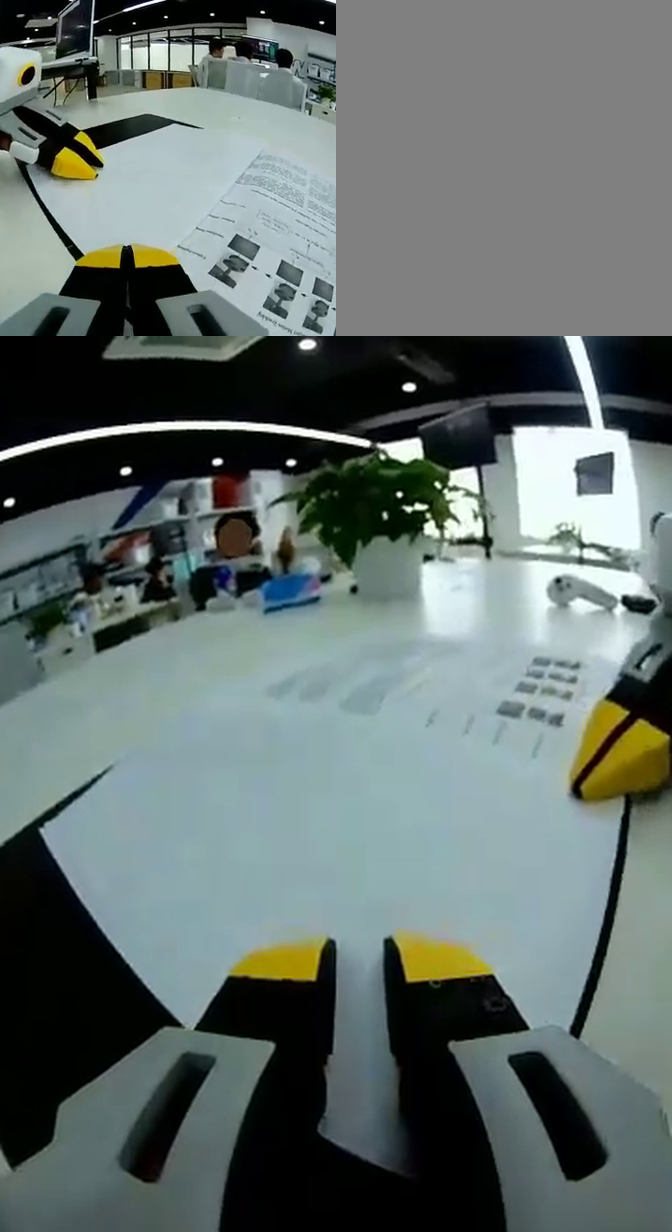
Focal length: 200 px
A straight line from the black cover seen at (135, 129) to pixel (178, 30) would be 597 cm long.
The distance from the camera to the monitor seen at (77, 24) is 46 cm.
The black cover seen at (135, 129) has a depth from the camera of 36 cm.
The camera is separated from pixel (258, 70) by 105 cm.
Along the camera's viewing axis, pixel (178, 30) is 480 cm out.
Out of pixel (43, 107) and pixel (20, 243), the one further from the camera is pixel (43, 107).
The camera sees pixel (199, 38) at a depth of 481 cm.
